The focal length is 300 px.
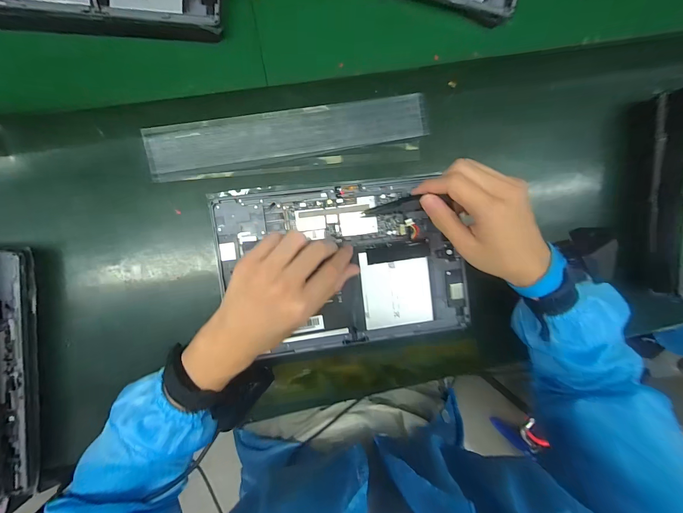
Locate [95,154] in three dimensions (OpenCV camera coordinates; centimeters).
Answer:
(-27.7, -11.4, 34.0)

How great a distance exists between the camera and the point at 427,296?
0.328 m

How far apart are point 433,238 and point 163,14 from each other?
1.249 feet

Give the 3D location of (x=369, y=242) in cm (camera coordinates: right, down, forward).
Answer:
(3.0, -1.5, 31.9)

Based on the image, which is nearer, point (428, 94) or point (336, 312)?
point (336, 312)

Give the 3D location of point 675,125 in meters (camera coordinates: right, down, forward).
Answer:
(0.407, -0.159, 0.370)

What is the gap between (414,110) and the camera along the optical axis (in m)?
0.371

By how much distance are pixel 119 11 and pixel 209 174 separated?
18.9cm

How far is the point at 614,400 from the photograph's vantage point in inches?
12.32

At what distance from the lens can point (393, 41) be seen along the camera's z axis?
0.377 meters

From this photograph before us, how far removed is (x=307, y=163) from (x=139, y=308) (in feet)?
0.855

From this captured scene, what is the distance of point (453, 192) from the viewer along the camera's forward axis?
26.3cm

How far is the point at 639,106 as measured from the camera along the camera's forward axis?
404 millimetres

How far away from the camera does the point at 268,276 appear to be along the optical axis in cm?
23.4

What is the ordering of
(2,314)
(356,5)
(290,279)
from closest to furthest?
(290,279) < (2,314) < (356,5)

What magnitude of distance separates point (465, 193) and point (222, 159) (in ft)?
0.885

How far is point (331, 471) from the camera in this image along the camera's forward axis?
0.330 meters

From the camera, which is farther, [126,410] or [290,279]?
[126,410]

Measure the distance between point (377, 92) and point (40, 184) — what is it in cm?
39.7

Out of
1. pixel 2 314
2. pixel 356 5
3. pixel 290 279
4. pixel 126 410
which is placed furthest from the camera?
pixel 356 5

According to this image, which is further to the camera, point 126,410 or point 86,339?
point 86,339

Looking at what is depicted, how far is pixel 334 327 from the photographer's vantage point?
1.052ft

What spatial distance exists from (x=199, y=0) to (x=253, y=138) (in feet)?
0.503
